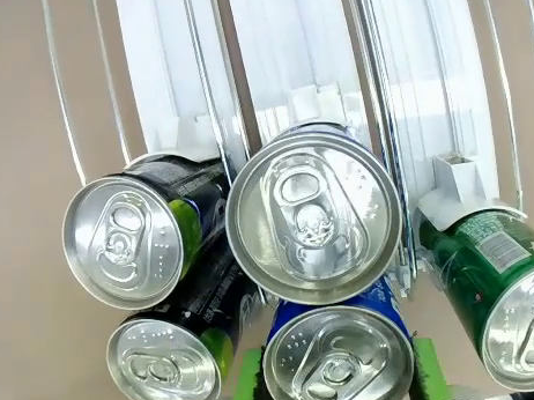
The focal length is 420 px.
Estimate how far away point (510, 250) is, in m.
0.141
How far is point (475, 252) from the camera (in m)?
0.157
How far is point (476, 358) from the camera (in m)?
0.297
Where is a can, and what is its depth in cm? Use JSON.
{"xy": [313, 222], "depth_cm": 12.0}
